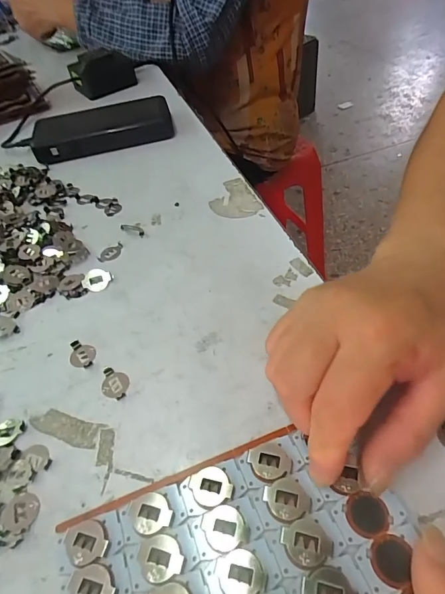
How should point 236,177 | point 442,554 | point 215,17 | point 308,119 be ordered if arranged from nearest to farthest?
point 442,554
point 236,177
point 215,17
point 308,119

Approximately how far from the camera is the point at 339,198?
1.561 m

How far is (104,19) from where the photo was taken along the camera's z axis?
56.8 centimetres

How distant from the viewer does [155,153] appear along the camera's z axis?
1.349ft

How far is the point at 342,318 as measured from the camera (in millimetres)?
162

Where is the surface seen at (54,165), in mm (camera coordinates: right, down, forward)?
(-181, -142, 408)

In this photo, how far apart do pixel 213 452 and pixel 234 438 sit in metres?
0.013

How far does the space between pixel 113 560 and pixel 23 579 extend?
4.1 centimetres

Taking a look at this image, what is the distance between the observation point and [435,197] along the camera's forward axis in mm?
239

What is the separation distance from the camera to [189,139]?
1.388 ft

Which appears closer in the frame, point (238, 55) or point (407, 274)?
point (407, 274)

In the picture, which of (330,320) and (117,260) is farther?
(117,260)

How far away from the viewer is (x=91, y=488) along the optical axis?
18.9cm

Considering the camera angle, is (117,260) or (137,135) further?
(137,135)

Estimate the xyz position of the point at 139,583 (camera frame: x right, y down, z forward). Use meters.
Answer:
(-0.035, 0.122, 0.160)

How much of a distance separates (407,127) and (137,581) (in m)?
2.242

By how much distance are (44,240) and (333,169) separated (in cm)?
165.3

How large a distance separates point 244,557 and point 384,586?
57mm

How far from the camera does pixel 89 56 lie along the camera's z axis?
0.486 meters

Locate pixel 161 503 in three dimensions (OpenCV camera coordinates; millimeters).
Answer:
(-28, 96, 176)

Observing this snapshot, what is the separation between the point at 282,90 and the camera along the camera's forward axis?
2.524 feet

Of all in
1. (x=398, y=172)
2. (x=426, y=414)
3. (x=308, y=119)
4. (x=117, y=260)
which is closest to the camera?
(x=426, y=414)

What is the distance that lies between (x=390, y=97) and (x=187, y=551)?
2.524 meters
